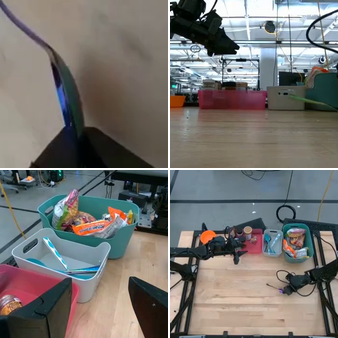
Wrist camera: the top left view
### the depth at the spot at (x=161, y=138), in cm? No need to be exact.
8

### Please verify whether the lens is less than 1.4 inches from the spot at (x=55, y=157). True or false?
false

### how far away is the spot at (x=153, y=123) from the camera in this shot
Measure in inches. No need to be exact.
3

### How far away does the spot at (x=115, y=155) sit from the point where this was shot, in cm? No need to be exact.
8

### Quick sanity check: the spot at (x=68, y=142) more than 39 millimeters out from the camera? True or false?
true

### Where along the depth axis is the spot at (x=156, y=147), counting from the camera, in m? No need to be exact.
0.09

